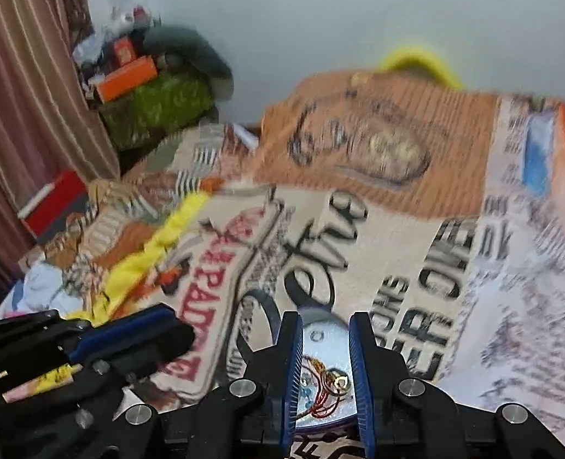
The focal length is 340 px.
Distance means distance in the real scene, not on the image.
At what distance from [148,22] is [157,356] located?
170.6cm

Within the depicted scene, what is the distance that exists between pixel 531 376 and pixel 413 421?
19.5 centimetres

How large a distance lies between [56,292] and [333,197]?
695 millimetres

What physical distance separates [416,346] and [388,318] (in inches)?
1.34

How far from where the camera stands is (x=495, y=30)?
861mm

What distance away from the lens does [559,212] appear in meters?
0.351

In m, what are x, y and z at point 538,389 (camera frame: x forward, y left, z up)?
(0.171, -0.182, -0.116)

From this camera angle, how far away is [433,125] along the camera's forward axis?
1.764 ft

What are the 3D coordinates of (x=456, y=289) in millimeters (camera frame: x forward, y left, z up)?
(271, -155, -54)

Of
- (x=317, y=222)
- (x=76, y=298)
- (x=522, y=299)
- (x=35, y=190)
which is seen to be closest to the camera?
(x=522, y=299)

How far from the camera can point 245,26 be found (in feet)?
4.419

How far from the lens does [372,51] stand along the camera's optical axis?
1.176 meters

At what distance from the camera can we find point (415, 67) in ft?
3.656

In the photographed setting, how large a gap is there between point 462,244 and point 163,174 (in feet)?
3.002

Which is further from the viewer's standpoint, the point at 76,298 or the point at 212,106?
the point at 212,106

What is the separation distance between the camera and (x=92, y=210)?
0.916 m

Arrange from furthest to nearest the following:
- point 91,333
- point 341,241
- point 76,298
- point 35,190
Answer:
point 35,190 > point 76,298 > point 341,241 > point 91,333

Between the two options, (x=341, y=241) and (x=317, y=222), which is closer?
(x=341, y=241)

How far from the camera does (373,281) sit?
0.961 ft

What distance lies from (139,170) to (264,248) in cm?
91.2

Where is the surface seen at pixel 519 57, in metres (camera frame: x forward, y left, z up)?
(0.876, -0.827, 0.638)

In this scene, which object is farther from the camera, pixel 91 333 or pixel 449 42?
pixel 449 42

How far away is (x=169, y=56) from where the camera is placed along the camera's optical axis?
53.19 inches
